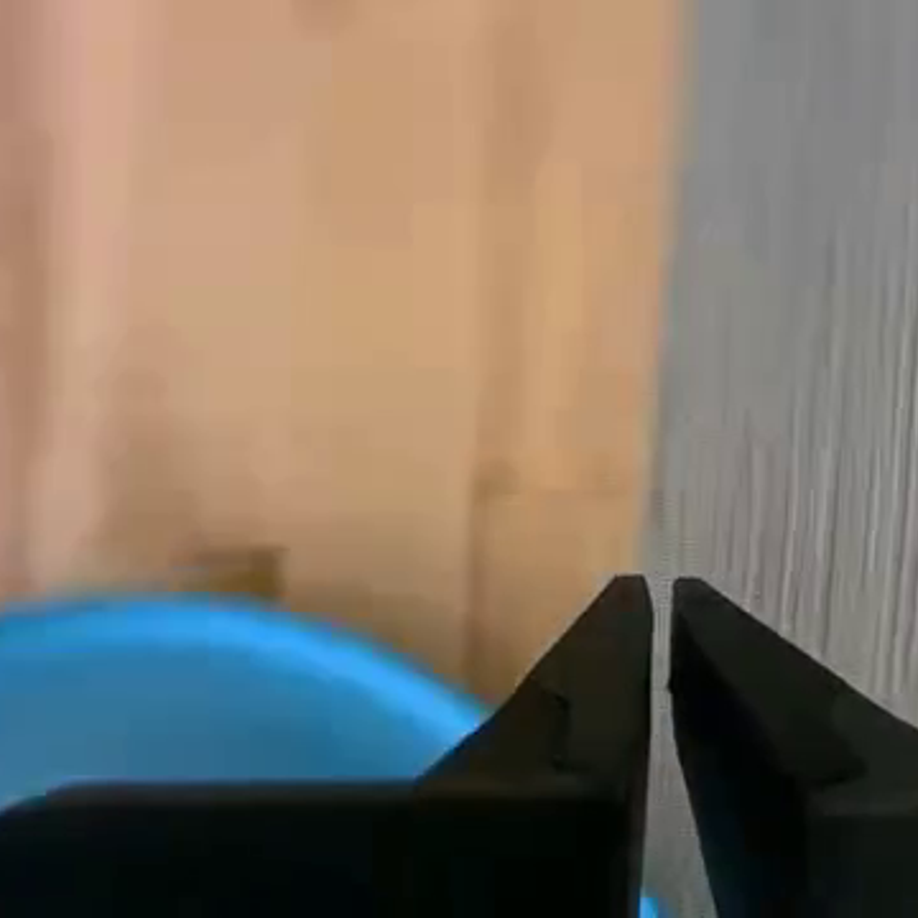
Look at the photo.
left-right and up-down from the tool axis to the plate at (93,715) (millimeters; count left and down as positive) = [+128, +67]
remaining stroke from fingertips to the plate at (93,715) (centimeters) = 6.7
